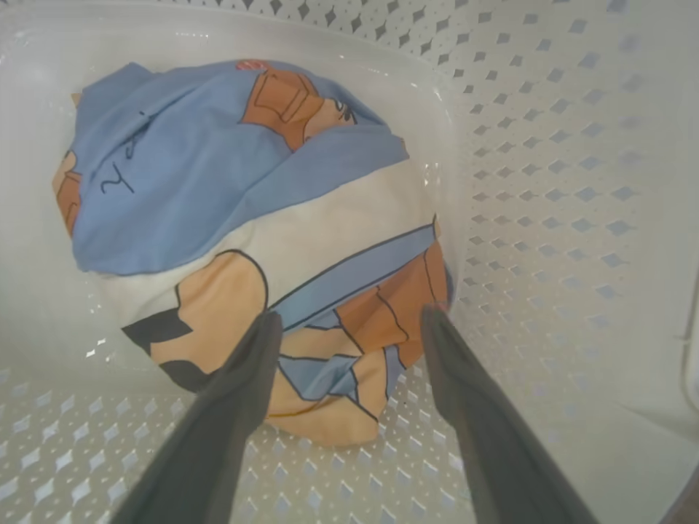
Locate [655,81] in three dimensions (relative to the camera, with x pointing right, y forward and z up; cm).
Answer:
(9.4, 10.6, 5.6)

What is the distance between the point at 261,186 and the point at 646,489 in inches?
6.69

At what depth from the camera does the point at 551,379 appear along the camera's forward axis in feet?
0.467

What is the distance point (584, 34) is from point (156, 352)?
20.4 centimetres

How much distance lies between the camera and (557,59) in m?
0.130

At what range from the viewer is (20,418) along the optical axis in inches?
5.90

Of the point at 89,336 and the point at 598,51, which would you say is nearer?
the point at 598,51

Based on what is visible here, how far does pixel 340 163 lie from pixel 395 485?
0.134m

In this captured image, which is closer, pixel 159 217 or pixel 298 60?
pixel 159 217

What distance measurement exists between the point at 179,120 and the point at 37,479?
0.492 feet

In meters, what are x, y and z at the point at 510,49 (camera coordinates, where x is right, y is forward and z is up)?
(0.064, 0.142, 0.084)

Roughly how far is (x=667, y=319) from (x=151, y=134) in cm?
19.6

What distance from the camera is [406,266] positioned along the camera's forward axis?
15.2cm

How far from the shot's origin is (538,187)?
149mm

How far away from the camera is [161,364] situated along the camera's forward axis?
156 millimetres

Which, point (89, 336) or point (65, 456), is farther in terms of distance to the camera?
point (89, 336)

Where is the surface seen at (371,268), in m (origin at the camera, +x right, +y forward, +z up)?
(0.009, 0.147, -0.003)

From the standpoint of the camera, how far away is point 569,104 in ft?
0.432

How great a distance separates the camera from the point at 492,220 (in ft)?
0.571

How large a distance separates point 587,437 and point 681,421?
0.030 metres

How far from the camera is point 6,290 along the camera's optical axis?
6.89 inches
